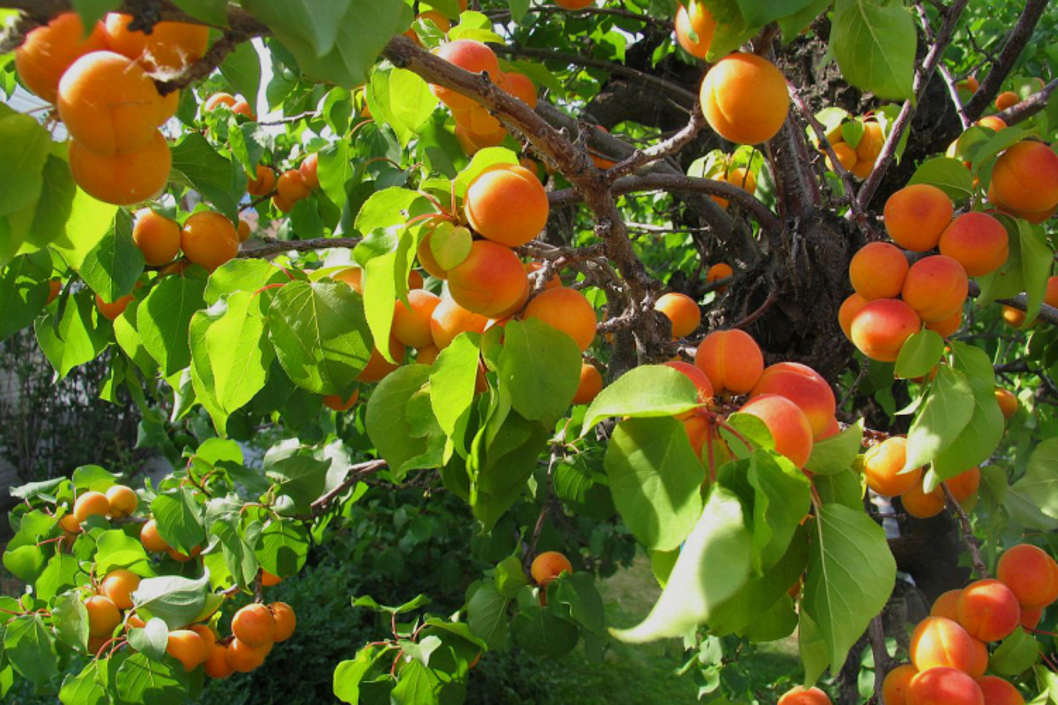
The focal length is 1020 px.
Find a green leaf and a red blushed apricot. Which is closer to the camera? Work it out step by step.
Green leaf: at (847, 575), depth ≈ 46.9 cm
Red blushed apricot: at (109, 103), depth ≈ 41.8 cm
Compare the depths: 41.8 < 46.9
Answer: red blushed apricot
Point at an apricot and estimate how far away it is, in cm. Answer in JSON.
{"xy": [122, 172], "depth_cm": 45.3}
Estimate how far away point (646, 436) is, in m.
0.480
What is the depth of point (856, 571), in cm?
46.8
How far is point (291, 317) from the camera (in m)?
0.611
